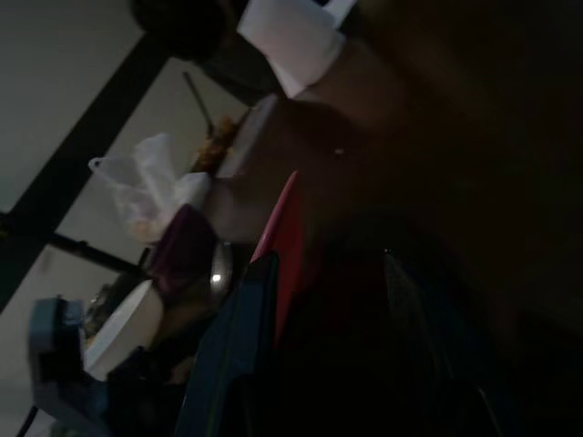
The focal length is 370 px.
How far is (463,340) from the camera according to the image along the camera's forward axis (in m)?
0.075

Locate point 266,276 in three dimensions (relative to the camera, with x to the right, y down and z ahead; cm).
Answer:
(-0.6, 1.6, 9.2)

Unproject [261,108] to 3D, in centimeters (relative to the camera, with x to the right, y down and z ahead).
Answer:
(-5.3, -18.4, 66.7)

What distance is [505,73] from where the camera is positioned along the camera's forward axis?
0.188 m

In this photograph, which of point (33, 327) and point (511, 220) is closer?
point (511, 220)

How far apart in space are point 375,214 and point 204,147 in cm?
63.4

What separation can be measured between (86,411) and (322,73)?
0.424 m

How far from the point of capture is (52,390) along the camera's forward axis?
249mm

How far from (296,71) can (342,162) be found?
0.235 metres

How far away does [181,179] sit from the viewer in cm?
71.2

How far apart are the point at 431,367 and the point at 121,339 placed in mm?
472

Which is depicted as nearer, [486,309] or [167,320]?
[486,309]

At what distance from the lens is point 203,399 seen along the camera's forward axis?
0.063 meters

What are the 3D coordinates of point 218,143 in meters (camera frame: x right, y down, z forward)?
(-0.151, -0.140, 0.765)

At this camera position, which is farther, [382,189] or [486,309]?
[382,189]

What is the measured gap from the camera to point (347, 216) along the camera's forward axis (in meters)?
0.251

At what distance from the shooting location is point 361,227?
230mm

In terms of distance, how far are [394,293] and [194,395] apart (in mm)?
59

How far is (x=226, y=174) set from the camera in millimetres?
662

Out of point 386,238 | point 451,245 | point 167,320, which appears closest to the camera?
point 451,245

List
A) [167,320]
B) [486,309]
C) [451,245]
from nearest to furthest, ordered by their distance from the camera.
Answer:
[486,309] → [451,245] → [167,320]

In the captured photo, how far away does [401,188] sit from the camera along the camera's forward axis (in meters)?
0.215

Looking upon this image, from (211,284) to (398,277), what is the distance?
0.984 feet
